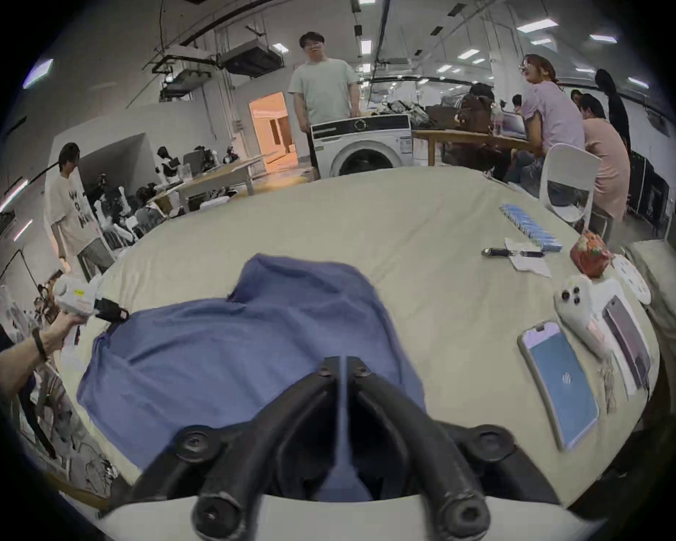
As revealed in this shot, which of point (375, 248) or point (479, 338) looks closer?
point (479, 338)

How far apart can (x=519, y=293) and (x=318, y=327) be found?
0.28m

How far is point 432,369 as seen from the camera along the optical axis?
0.581 feet

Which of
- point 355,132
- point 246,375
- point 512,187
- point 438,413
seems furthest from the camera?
point 355,132

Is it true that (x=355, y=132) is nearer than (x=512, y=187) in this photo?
No

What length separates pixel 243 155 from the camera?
5.02 meters

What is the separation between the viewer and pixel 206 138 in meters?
4.20

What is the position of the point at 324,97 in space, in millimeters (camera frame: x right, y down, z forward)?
(-113, -1391, 1283)

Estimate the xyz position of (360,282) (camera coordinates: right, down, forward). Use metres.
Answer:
(0.028, 0.015, 0.262)

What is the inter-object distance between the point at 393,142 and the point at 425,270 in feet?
3.48

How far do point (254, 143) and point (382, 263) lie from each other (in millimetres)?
6605

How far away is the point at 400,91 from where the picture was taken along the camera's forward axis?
5044 mm

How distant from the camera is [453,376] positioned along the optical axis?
165mm

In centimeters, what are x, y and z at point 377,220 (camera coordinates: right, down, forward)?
(8.8, -11.2, 44.6)

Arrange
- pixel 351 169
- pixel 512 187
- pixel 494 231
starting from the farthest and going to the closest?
1. pixel 351 169
2. pixel 512 187
3. pixel 494 231

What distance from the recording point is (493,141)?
84.5 centimetres

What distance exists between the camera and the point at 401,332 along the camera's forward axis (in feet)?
0.72

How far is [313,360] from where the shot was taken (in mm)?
189

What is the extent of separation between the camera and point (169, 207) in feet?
11.41

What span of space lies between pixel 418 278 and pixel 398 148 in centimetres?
108.3

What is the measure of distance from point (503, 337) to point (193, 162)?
2.00m

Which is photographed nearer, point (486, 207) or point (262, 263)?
point (262, 263)

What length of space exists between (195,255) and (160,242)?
46.6 centimetres
